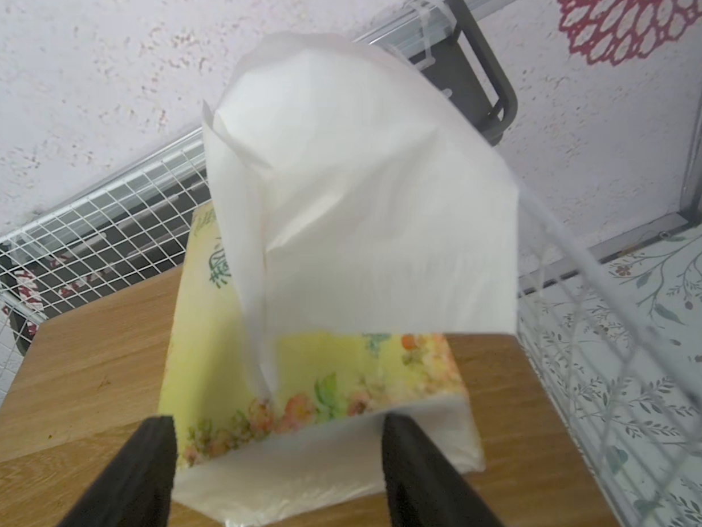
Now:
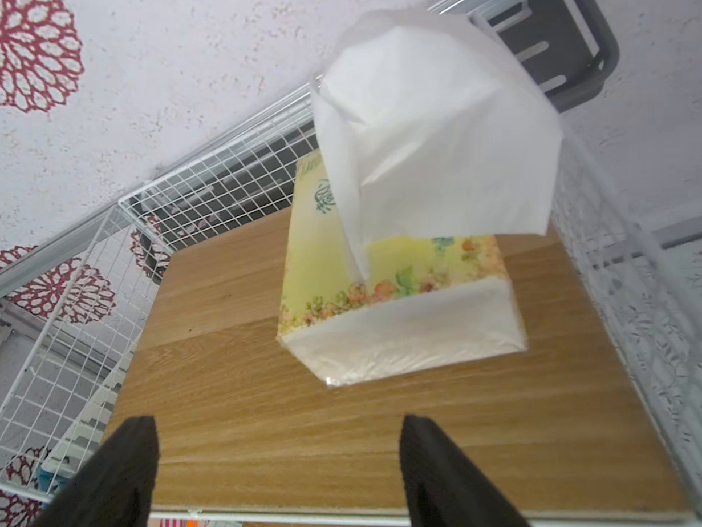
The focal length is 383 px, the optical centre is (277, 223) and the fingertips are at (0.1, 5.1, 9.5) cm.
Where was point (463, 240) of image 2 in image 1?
[402, 333]
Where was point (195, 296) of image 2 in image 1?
[62, 384]
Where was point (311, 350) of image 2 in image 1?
[198, 493]
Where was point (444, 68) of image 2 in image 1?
[365, 103]
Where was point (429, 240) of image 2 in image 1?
[358, 335]
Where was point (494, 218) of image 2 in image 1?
[446, 310]
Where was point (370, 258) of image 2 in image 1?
[278, 359]
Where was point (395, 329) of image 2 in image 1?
[315, 460]
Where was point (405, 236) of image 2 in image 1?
[324, 328]
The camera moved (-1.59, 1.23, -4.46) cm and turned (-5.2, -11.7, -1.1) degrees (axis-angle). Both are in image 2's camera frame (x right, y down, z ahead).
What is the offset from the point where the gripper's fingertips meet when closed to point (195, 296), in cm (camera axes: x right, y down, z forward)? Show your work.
Same point in image 1: (62, 384)
Lens distortion: small
Without the rotation = (62, 384) rotated by (5.2, 11.7, 1.1) degrees = (158, 330)
Disparity in x = 158 - 195 = -37 px
Pixels from centre = 158 - 277 = -119 px
Depth = (focal length * move right - pixels from centre * move ahead) / disparity = (383 * (-1.59) - (-119) * (-4.46)) / (-37) = (-608.97 - 530.74) / (-37) = -1139.71 / (-37) = 30.8 cm
Right of the camera: about -6.5 cm
Down from the camera: about 5.4 cm
From the fingertips = (right, down, depth) - fingertips = (-6.5, 5.4, 30.8) - (0.1, 5.1, 9.5) = (-6.6, 0.3, 21.3) cm
Between the fingers? no
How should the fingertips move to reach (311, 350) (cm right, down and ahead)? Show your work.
Same point in image 1: (198, 493)
Lens distortion: small
Without the rotation = (198, 493) rotated by (5.2, 11.7, 1.1) degrees = (275, 438)
Disparity in y = 438 - 350 = 88 px
Pixels from centre = 438 - 223 = 215 px
Depth = (focal length * move down - pixels from centre * move ahead) / disparity = (383 * 1.23 - 215 * (-4.46)) / 88 = (471.09 - (-958.9)) / 88 = 1429.99 / 88 = 16.2 cm
Right of the camera: about 1.4 cm
Down from the camera: about 5.0 cm
From the fingertips = (right, down, depth) - fingertips = (1.4, 5.0, 16.2) - (0.1, 5.1, 9.5) = (1.3, -0.1, 6.7) cm
Between the fingers? no
